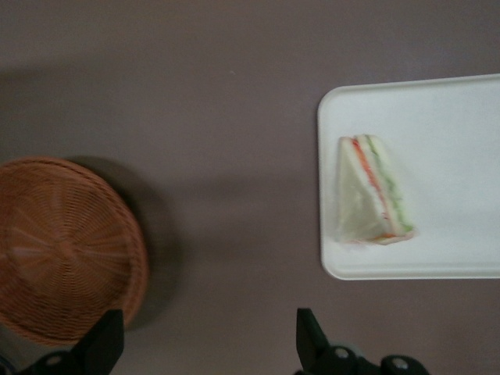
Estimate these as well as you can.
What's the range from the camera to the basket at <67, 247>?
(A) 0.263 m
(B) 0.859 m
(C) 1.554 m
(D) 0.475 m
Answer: D
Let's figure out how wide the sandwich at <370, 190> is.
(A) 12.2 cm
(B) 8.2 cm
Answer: B
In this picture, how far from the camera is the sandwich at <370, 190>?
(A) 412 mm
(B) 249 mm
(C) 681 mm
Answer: A
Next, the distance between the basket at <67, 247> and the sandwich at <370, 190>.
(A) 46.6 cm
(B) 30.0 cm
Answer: A
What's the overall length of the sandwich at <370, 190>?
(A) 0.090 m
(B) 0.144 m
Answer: B
